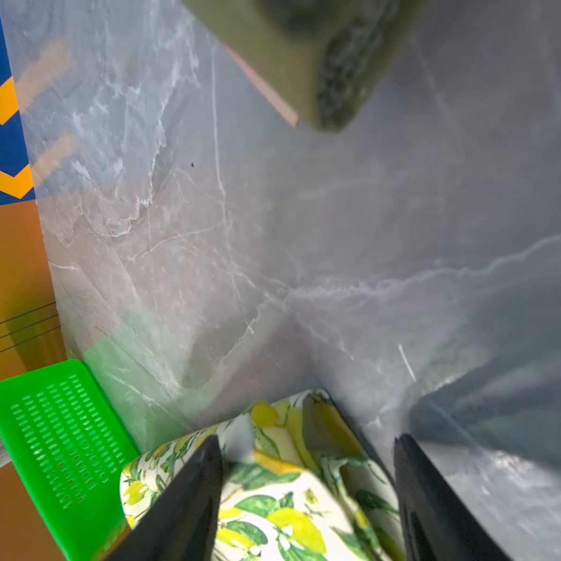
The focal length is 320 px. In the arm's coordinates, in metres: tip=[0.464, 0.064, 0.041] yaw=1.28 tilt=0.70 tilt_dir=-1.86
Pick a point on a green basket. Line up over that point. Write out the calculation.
Green basket: pixel (70, 447)
Spot straight below the gripper: (349, 398)
Gap right in the image ≈ -0.331 m
Gap up in the image ≈ -0.255 m
Image right, in the arm's axes = (cos(yaw), sin(yaw)) = (cos(1.28), sin(1.28)) = (0.287, 0.958)
Image up, in the arm's axes = (-sin(yaw), cos(yaw)) = (-0.958, 0.287)
Move = gap right * image right + gap up * image up = -0.331 * (0.287, 0.958) + (-0.255) * (-0.958, 0.287) = (0.149, -0.390) m
Goal = tip + move = (0.464, 0.064) + (0.149, -0.390) = (0.613, -0.326) m
Length of the move = sqrt(0.149^2 + (-0.390)^2) = 0.417 m
Lined up before the move (within 0.02 m)? 0.417 >= 0.02, so no
